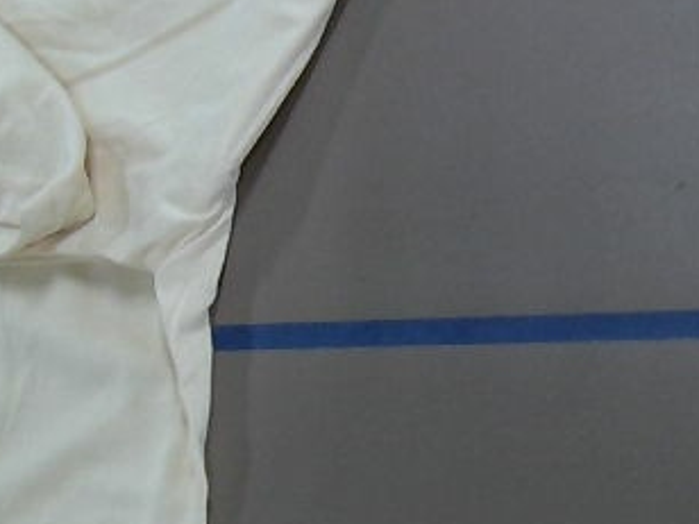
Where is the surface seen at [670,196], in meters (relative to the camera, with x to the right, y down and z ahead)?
(0.110, -0.023, 0.354)

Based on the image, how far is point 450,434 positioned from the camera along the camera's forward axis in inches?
13.58

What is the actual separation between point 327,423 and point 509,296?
7.6 cm

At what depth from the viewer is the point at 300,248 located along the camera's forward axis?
0.391 m

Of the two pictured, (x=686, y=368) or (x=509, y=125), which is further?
(x=509, y=125)

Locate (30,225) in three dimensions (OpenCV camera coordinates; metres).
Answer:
(-0.121, -0.013, 0.425)

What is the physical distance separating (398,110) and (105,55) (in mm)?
131

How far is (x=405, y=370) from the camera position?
35.9cm

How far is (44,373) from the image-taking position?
40.1 centimetres

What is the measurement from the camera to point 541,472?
1.083ft

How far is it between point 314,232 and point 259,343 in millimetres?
46

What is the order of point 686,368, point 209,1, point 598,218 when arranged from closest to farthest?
1. point 686,368
2. point 598,218
3. point 209,1

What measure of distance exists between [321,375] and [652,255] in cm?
12.2

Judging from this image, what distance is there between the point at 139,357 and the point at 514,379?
5.43 inches

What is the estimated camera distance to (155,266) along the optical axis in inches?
15.68

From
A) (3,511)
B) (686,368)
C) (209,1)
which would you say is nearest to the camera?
(686,368)

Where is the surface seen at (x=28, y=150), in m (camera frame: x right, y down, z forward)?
(-0.125, -0.043, 0.440)

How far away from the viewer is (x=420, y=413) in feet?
1.152

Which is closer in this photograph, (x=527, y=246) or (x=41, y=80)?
(x=527, y=246)

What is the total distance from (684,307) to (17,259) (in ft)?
0.837

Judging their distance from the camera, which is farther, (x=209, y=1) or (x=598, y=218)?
(x=209, y=1)

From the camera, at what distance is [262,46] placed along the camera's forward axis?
0.420 m

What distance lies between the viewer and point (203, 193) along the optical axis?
0.401 meters
